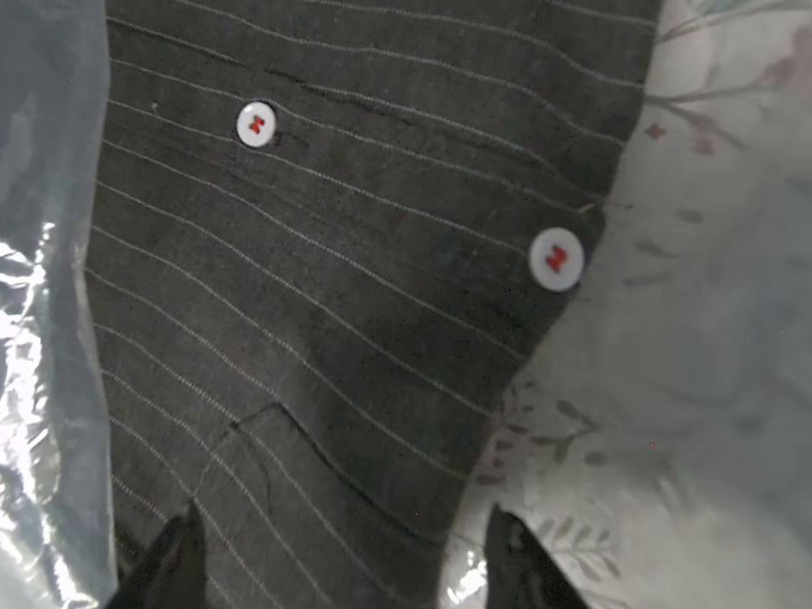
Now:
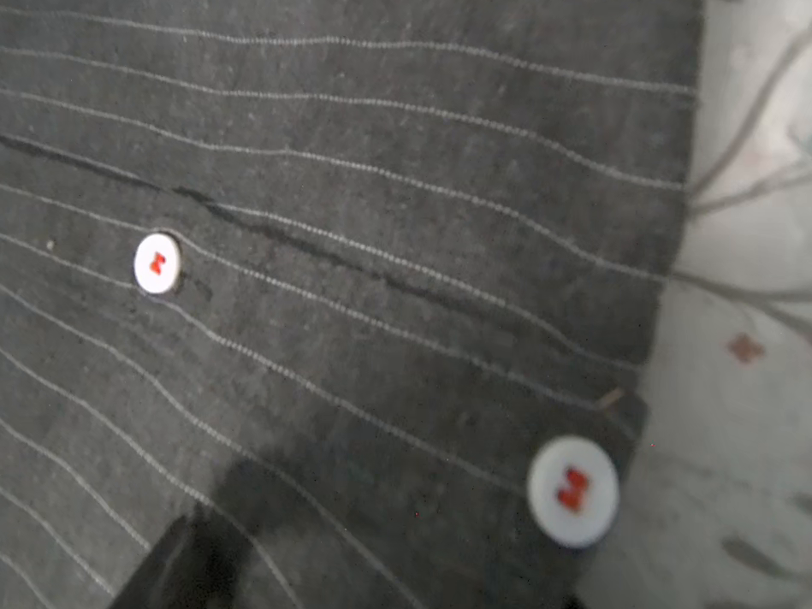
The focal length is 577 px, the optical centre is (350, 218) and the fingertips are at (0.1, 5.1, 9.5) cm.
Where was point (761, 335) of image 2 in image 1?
[664, 123]
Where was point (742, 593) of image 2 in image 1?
[645, 270]
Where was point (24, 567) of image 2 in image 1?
[137, 339]
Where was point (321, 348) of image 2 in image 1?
[394, 177]
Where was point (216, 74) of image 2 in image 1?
out of view
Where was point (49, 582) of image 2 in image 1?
[160, 347]
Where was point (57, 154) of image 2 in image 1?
[152, 34]
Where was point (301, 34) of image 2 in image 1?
out of view
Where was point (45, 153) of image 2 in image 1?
[141, 32]
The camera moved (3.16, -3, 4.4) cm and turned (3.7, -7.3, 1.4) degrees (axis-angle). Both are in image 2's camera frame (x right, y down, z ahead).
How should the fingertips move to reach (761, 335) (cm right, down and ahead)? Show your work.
Match in image 1: (664, 123)
Lens distortion: small, but non-square pixels can throw off triangulation
Depth by eye ≈ 8.3 cm
Right of the camera = (x - centre x) × depth / focal length = (761 - 350) × 8.3 / 577 = 5.9 cm
Down from the camera = (y - centre y) × depth / focal length = (335 - 218) × 8.3 / 577 = 1.7 cm
Offset = (right, down, depth) - fingertips = (5.9, 1.7, 8.3) - (0.1, 5.1, 9.5) = (5.8, -3.4, -1.2) cm
Between the fingers? no
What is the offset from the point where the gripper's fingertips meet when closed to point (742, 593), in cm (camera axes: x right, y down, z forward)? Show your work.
Match in image 1: (645, 270)
Lens distortion: small
Without the rotation = (645, 270) rotated by (-3.7, 7.3, -1.4) degrees = (749, 305)
Shift in y = 305 - 593 = -288 px
Pixels from centre = 305 - 218 = 87 px
Depth = (focal length × move down - pixels from centre × move ahead) / shift = (577 × (-3) - 87 × 4.4) / (-288) = (-1731 - 382.8) / (-288) = -2113.8 / (-288) = 7.3 cm
Right of the camera ≈ 5.0 cm
Down from the camera ≈ 4.5 cm
Offset = (right, down, depth) - fingertips = (5.0, 4.5, 7.3) - (0.1, 5.1, 9.5) = (4.9, -0.6, -2.2) cm
Between the fingers? maybe
